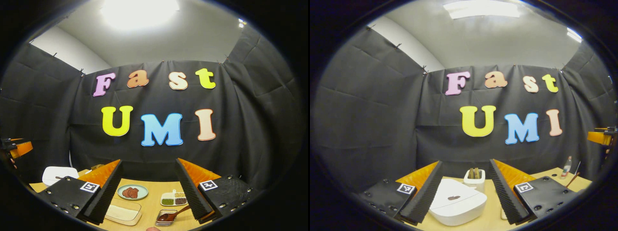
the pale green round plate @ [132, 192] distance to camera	479mm
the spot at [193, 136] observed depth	791mm
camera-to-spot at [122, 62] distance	2377mm
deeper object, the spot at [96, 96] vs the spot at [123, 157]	The spot at [96, 96]
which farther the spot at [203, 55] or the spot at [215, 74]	The spot at [203, 55]
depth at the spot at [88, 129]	876mm
